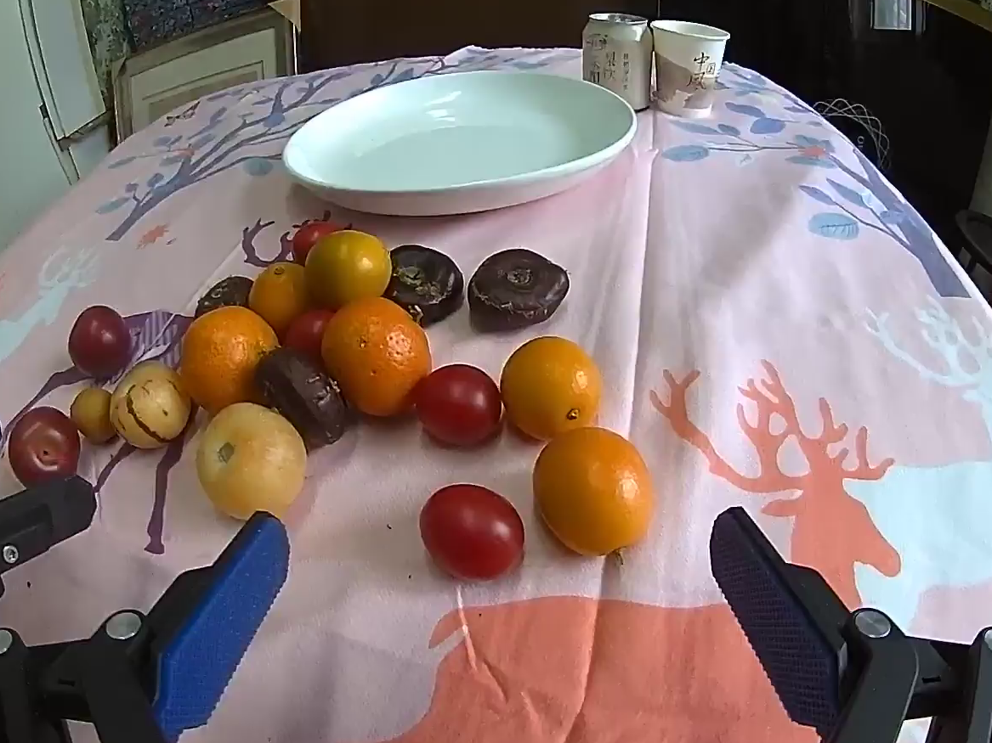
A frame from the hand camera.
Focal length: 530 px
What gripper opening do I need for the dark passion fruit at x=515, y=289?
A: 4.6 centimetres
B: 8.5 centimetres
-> A
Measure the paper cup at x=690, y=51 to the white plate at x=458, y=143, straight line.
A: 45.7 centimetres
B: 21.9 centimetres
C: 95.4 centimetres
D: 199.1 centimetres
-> B
